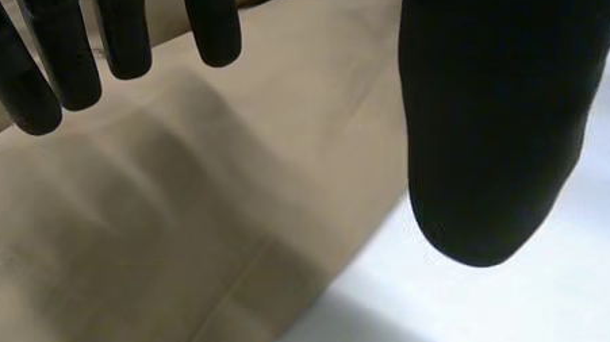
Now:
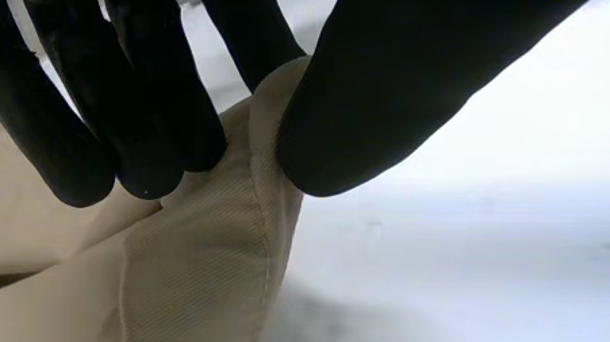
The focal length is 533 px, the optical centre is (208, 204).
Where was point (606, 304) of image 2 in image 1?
[599, 122]
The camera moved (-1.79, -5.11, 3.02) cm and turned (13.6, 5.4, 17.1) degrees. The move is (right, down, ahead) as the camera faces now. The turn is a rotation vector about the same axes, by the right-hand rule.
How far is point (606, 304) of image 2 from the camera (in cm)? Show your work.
Same point in image 1: (599, 122)
Lens distortion: small
Corrected for the turn = (599, 122) rotated by (-13.6, -5.4, -17.1) degrees = (498, 154)
Parallax in y = 154 - 304 = -150 px
Pixels from centre = 154 - 204 = -50 px
Depth = (focal length × move down - pixels from centre × move ahead) / parallax = (533 × (-5.11) - (-50) × 3.02) / (-150) = (-2723.63 - (-151)) / (-150) = -2572.63 / (-150) = 17.2 cm
